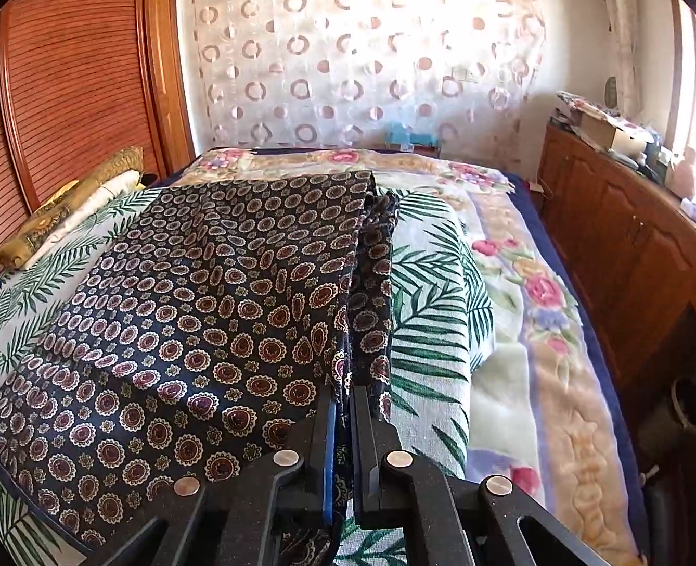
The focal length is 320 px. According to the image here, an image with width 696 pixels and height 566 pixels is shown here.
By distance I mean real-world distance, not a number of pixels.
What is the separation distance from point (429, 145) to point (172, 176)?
1.372m

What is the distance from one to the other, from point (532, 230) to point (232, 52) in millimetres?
2021

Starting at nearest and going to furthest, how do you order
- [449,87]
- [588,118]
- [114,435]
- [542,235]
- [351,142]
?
[114,435]
[542,235]
[588,118]
[449,87]
[351,142]

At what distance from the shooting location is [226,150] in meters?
1.422

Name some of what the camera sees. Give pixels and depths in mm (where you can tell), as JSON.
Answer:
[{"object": "palm-leaf sheet", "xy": [429, 325], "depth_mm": 217}, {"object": "floral blanket", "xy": [542, 325], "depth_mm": 601}, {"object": "dark medallion-print garment", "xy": [199, 313], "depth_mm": 201}, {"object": "wooden cabinet", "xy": [621, 237]}]

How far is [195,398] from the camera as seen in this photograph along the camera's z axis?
15.1 centimetres

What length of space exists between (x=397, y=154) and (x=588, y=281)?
1.037m

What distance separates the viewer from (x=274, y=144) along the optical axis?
2049mm

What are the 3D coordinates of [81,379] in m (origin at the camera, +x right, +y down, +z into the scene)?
(-0.177, 0.058, 0.157)

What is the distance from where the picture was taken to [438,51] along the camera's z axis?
1504 millimetres

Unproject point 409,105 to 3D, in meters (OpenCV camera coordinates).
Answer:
(0.366, -1.076, 1.762)

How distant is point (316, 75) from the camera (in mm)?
1724

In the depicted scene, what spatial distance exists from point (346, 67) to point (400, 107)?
408 millimetres

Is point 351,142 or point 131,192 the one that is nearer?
point 131,192

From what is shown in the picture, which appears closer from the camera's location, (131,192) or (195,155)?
(131,192)

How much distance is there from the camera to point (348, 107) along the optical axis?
6.006ft

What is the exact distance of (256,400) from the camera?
152mm

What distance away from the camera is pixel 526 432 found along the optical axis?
16.33 inches
